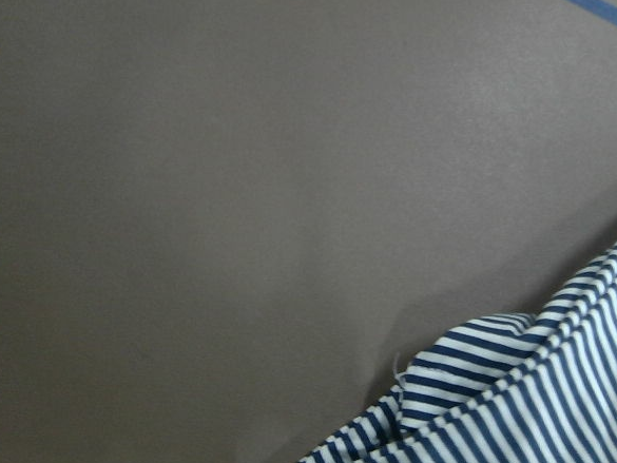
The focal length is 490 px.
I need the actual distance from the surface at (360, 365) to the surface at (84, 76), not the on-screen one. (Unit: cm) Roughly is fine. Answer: 15
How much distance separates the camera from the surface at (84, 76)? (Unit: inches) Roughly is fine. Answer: 7
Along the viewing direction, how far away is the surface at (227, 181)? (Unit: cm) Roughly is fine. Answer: 19
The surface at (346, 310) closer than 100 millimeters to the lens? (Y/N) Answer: N.
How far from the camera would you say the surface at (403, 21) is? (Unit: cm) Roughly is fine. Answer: 22
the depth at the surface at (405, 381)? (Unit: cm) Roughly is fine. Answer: 18
